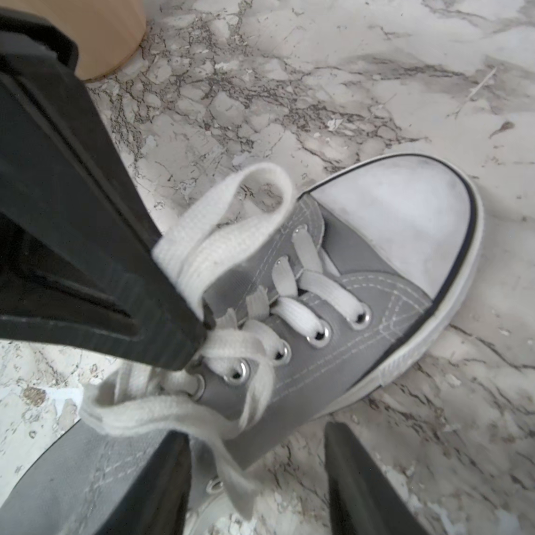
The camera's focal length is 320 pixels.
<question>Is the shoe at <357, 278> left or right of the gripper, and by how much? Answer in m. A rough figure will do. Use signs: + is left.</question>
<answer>-0.04</answer>
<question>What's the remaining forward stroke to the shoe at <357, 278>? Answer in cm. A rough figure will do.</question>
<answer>4</answer>
